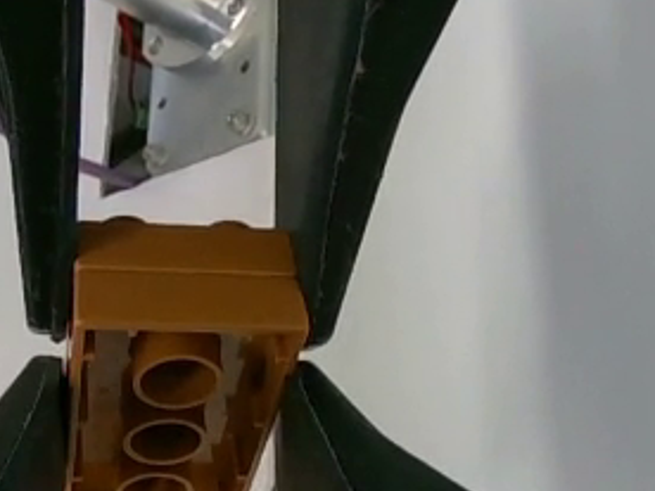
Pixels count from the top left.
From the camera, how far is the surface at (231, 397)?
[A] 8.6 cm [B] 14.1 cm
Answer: [B] 14.1 cm
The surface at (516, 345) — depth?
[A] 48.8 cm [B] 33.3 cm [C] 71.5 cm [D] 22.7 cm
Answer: [B] 33.3 cm
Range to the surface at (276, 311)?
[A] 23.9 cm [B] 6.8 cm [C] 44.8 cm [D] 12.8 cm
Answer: [D] 12.8 cm
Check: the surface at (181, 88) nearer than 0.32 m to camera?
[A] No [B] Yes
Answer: [A] No
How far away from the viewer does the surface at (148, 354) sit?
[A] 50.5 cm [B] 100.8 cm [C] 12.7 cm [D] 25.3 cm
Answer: [C] 12.7 cm
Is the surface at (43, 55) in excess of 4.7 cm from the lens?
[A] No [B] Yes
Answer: [B] Yes
